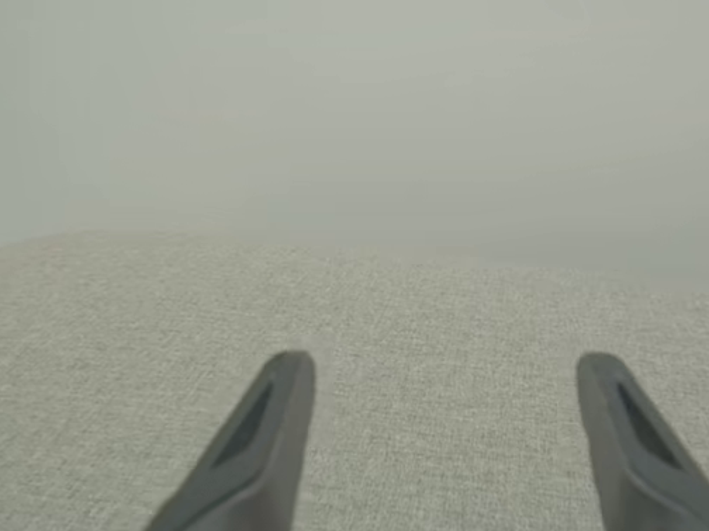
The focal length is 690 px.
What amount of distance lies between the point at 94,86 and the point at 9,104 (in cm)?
10.9

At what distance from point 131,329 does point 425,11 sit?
1.356 feet

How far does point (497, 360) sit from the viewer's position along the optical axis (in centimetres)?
29.4

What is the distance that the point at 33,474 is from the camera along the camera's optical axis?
0.247 meters

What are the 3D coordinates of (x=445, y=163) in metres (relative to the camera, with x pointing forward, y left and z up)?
(0.676, -0.089, 0.099)

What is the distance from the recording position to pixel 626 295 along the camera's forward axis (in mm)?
356

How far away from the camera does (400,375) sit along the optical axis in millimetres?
287

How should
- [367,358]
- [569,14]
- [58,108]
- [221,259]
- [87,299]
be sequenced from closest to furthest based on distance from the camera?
[367,358], [87,299], [221,259], [569,14], [58,108]

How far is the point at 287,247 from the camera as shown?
17.15 inches

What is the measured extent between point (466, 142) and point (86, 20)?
0.381 meters

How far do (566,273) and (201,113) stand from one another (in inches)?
18.17

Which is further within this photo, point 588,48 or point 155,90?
point 155,90

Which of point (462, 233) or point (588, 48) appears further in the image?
point (462, 233)

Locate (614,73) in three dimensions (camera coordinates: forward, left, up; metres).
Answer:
(0.592, -0.227, 0.169)

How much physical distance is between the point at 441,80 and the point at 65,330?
0.420 metres

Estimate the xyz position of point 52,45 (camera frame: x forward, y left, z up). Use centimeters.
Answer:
(74.3, 29.1, 21.4)

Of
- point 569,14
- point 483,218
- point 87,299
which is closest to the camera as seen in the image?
point 87,299

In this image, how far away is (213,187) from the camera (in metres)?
0.765

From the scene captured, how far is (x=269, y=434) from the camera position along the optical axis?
0.284 feet

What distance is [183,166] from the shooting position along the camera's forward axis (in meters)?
0.762

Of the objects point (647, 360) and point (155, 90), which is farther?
point (155, 90)

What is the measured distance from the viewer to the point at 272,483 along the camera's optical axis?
0.083m

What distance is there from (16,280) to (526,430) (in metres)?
0.293
